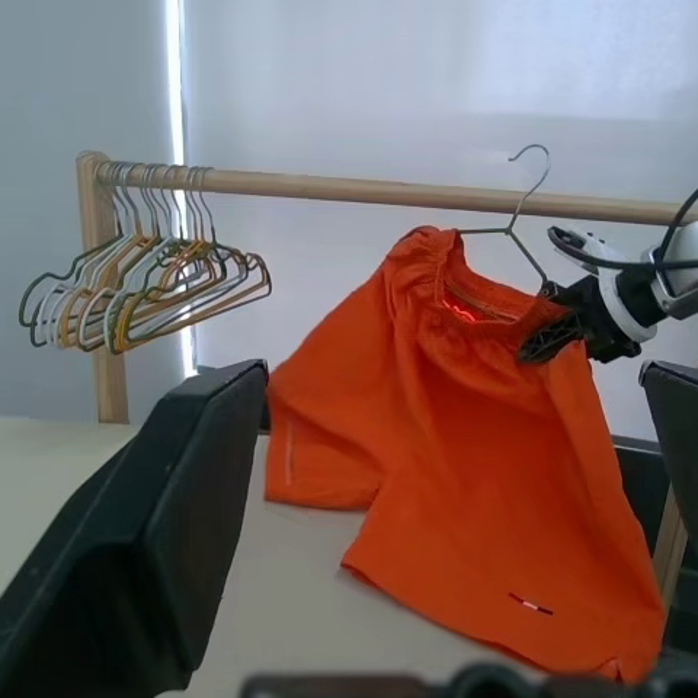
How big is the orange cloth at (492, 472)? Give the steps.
True size ≈ 40.7 cm
Edges: (322, 322), (662, 622)
Size in pixels = sqrt((662 - 322)^2 + (622 - 322)^2) = 453 px
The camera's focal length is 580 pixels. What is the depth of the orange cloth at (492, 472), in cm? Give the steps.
Depth = focal length * true size / size in pixels = 580 * 40.7 / 453 = 52.1 cm
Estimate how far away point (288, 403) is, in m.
0.59
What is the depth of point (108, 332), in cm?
63.4
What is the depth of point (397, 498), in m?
0.55
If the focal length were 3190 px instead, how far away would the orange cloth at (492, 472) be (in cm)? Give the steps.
Depth = focal length * true size / size in pixels = 3190 * 40.7 / 453 = 286.6 cm
